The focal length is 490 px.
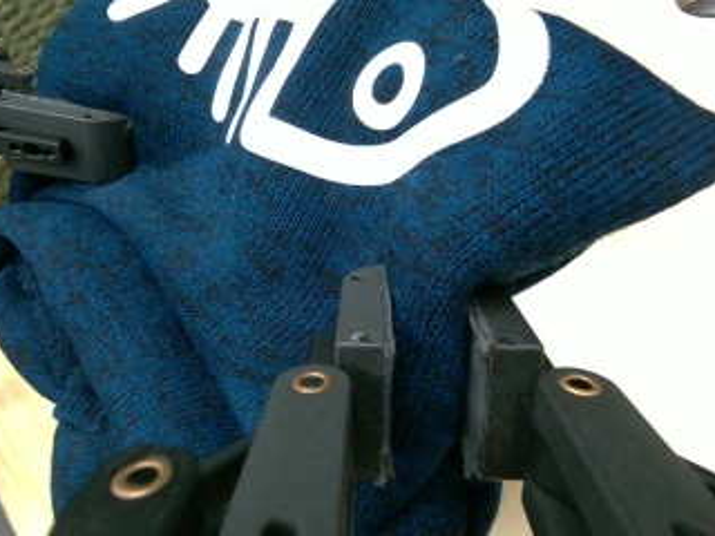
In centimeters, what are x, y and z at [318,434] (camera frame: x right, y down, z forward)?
(-0.4, 1.9, 5.4)

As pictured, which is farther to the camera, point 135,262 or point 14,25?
point 14,25

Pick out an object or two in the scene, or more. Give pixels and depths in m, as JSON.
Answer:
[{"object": "basket", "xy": [1, 23], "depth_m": 0.449}, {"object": "sweater", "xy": [342, 168], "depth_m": 0.101}]

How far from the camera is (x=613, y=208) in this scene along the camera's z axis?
0.237 feet

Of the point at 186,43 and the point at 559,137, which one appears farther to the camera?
the point at 186,43

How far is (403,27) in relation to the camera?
95 millimetres

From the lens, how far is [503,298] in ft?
0.28

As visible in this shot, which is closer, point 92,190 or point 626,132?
point 626,132

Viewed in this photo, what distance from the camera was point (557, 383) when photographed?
0.216ft

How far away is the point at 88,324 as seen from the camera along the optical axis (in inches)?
5.70

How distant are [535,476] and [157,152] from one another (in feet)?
0.51

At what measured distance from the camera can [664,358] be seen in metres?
0.21

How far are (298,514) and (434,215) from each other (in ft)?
0.17

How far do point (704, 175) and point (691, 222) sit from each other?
0.20 metres

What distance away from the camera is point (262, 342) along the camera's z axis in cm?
11.0

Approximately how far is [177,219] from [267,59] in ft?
0.19

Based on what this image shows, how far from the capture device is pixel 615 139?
2.76 inches

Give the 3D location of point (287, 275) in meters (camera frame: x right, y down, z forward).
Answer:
(-0.016, 0.002, 0.111)
